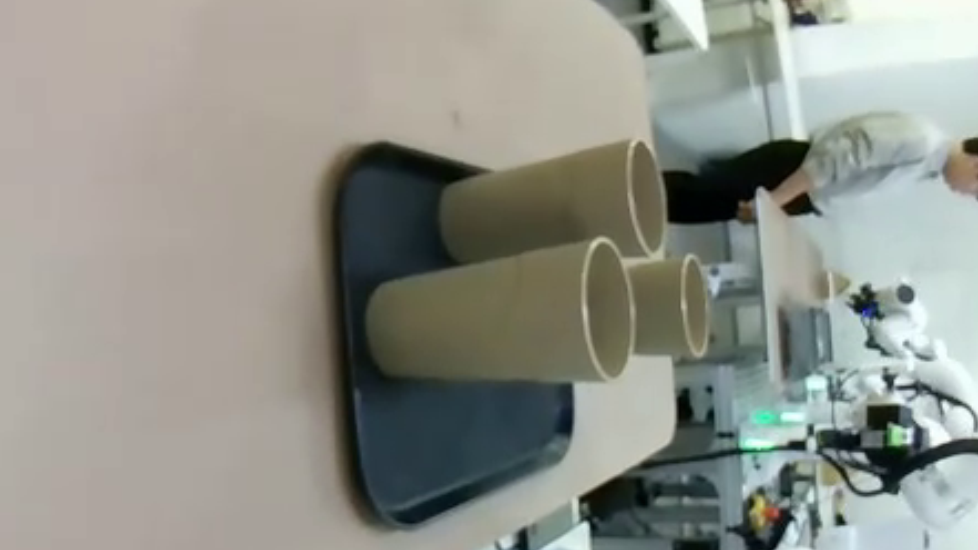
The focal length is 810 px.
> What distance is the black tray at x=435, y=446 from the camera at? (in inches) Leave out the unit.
23.2
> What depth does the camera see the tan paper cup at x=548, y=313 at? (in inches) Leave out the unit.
17.7
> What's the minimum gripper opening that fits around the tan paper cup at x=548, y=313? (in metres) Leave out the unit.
0.072
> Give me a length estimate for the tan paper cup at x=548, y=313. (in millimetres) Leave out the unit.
172
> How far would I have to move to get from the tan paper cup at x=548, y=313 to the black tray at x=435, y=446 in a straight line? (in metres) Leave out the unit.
0.184
